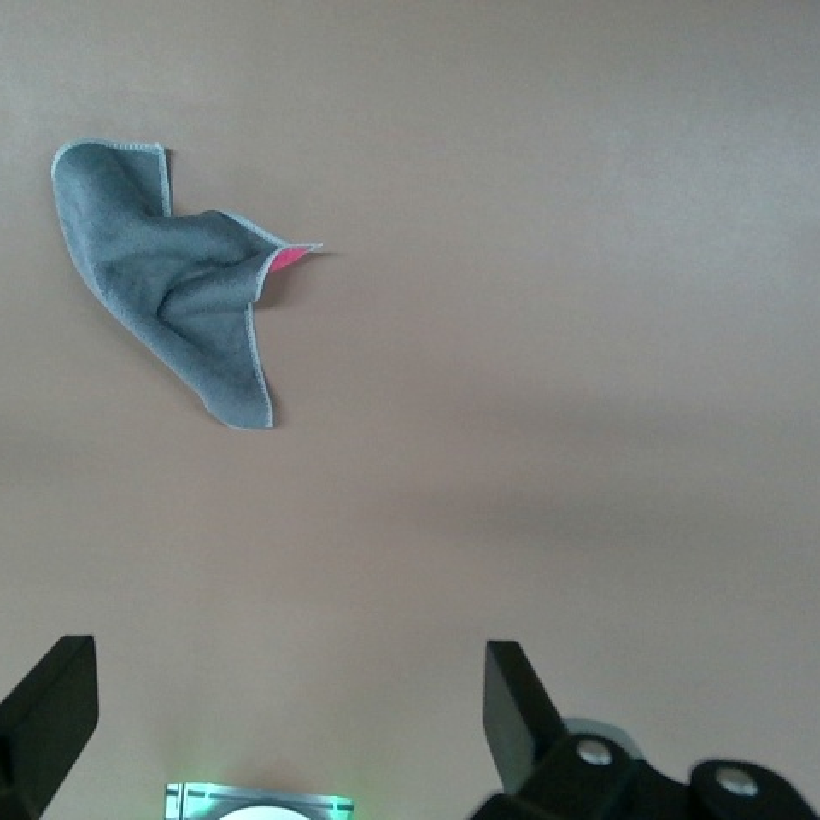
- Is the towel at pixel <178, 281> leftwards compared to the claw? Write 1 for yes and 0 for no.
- 1
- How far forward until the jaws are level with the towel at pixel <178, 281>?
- 38.3 centimetres.
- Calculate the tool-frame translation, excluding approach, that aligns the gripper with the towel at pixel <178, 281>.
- Left by 11.6 centimetres; up by 12.2 centimetres.
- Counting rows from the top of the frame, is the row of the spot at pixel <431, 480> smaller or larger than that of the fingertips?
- Smaller.
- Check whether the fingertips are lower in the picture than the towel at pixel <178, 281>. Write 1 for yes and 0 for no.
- 1.
